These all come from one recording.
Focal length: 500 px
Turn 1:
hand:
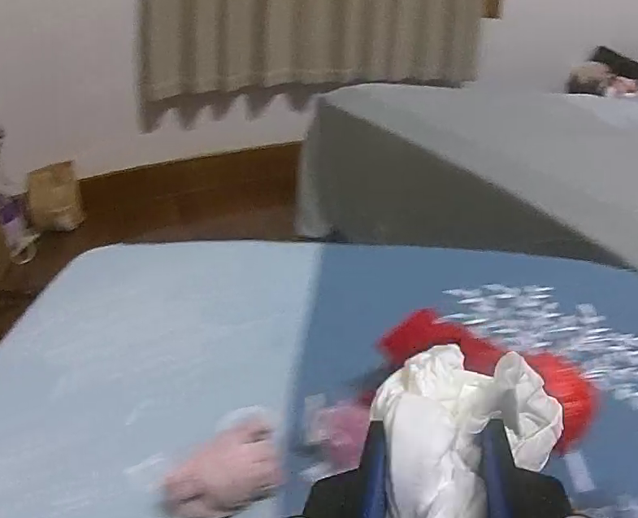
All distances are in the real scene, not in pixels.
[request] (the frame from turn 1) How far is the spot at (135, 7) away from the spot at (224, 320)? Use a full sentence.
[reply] Measured point to point, the spot at (135, 7) and the spot at (224, 320) are 1.807 meters apart.
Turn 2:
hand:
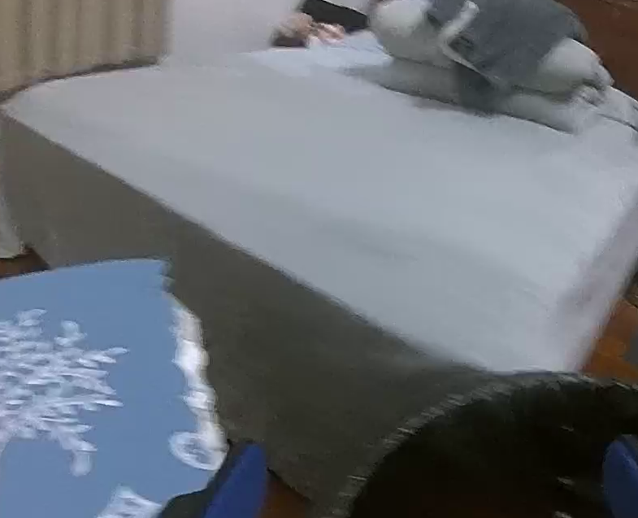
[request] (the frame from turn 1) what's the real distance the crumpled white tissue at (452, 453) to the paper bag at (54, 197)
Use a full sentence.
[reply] The crumpled white tissue at (452, 453) and the paper bag at (54, 197) are 2.028 meters apart.
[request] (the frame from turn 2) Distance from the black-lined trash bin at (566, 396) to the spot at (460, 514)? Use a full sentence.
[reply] In the real scene, the spot at (460, 514) and the black-lined trash bin at (566, 396) are separated by 0.113 meters, point to point.
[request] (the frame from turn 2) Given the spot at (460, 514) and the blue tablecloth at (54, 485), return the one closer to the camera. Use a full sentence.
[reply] Looking at the spot at (460, 514) and the blue tablecloth at (54, 485), the camera sits closer to the blue tablecloth at (54, 485).
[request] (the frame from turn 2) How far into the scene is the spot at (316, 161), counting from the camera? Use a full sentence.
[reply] The spot at (316, 161) appears at a camera distance of 0.855 meters.
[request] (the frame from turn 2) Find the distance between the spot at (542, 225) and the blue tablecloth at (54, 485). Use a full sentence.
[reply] Taking depth into account, the spot at (542, 225) and the blue tablecloth at (54, 485) are 0.685 meters apart.
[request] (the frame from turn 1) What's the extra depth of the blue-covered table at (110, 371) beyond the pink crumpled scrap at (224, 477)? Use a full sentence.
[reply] The depth of the blue-covered table at (110, 371) minus the depth of the pink crumpled scrap at (224, 477) comes out to 0.118 meters.
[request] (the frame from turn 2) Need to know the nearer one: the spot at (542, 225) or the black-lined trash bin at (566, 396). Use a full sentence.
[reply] Of the two, the spot at (542, 225) and the black-lined trash bin at (566, 396), the one nearest the camera is the black-lined trash bin at (566, 396).
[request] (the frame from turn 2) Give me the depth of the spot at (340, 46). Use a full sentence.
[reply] The image puts the spot at (340, 46) at a depth of 2.317 meters.
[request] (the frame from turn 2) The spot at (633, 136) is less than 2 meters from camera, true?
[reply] yes
